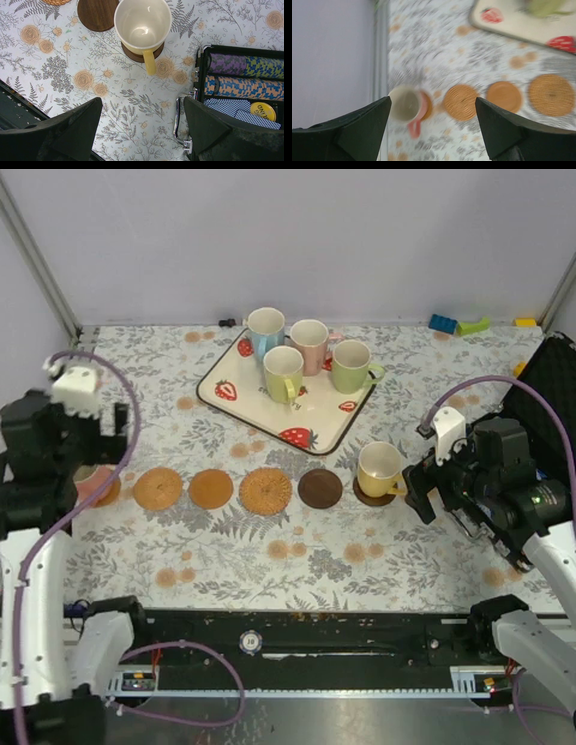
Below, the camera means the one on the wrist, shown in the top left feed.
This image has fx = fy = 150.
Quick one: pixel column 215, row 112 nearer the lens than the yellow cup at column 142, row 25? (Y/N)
Y
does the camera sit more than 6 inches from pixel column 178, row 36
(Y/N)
Y
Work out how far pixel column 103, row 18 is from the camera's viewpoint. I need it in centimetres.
30.0 centimetres
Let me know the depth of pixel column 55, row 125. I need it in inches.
3.0 inches
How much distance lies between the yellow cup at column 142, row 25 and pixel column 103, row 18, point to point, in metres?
0.084 metres
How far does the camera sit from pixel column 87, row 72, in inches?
12.1 inches
